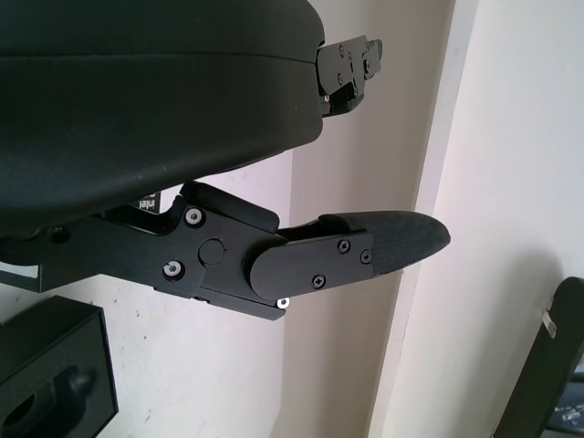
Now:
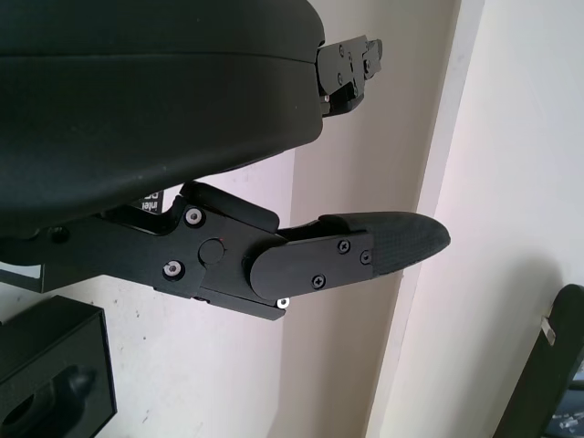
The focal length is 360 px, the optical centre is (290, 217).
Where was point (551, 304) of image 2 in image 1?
[552, 297]
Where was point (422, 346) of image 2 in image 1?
[423, 341]
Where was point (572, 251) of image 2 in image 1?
[572, 244]
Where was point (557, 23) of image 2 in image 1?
[553, 15]
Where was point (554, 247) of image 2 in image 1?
[554, 240]
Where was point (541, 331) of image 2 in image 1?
[542, 324]
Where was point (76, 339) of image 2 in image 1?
[75, 339]
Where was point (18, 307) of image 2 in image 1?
[17, 307]
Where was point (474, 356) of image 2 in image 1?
[475, 350]
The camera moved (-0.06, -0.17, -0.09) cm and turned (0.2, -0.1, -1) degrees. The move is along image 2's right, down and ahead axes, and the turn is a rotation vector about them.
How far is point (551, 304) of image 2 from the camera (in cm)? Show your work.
Same point in image 1: (552, 297)
Lens distortion: small
Corrected for the turn = (552, 297) rotated by (-0.2, 0.1, 1) degrees = (552, 303)
Disparity in x = 552 − 551 = 1 px, too small to triangulate
Estimated depth ≈ 66.1 cm
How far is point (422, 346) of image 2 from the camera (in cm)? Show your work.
Same point in image 1: (423, 341)
Lens distortion: small
Corrected for the turn = (423, 341) rotated by (-0.2, 0.1, 1) degrees = (422, 345)
Disparity in y = 345 − 346 = -1 px, too small to triangulate
Estimated depth ≈ 73.4 cm
